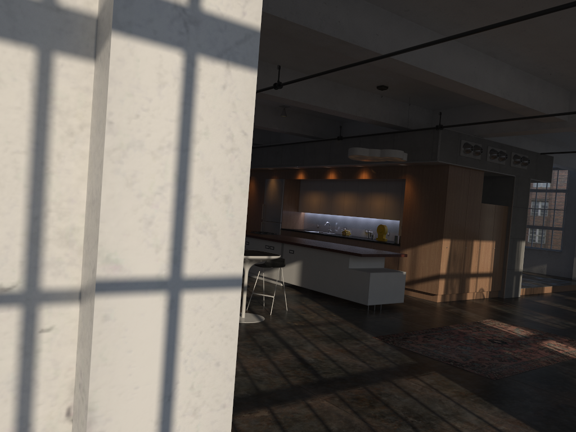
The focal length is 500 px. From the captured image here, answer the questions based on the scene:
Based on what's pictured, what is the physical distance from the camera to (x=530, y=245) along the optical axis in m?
17.9

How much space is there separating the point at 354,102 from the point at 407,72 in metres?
3.03

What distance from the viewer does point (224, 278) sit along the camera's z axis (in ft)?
4.60

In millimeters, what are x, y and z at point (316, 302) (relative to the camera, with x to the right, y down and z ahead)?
(129, 1340, 8843)

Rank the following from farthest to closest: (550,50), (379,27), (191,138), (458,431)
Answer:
(550,50) > (379,27) > (458,431) > (191,138)

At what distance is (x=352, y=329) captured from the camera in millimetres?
6972

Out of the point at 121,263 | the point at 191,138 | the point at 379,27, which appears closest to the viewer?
the point at 121,263

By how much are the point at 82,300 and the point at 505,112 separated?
31.1 ft

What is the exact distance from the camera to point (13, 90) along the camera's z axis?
1.17 meters

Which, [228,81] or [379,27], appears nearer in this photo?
[228,81]

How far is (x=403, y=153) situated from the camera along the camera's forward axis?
28.7ft

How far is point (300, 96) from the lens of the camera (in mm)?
8576

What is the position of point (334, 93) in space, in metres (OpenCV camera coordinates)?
(0.45, -2.42, 9.04)

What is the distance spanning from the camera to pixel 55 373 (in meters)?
1.28

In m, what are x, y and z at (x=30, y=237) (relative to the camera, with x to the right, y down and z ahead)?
(-0.68, 0.02, 1.22)

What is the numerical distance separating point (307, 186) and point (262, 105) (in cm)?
325

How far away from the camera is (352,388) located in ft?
15.2

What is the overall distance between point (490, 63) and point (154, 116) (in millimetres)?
6772

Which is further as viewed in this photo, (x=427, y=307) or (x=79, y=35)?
(x=427, y=307)

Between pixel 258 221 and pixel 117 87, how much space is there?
13.9 m

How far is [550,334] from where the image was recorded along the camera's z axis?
7.56 metres

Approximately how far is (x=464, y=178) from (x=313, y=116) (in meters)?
4.25
